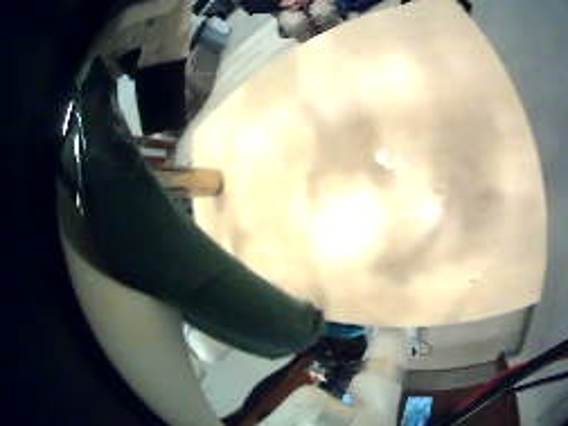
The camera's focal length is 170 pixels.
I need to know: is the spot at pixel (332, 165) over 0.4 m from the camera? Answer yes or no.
No
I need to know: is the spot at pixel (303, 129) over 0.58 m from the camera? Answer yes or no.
No
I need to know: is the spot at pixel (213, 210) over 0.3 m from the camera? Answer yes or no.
Yes
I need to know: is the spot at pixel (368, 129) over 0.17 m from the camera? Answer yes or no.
Yes
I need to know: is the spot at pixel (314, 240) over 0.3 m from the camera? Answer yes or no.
Yes
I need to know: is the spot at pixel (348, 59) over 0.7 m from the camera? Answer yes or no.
No
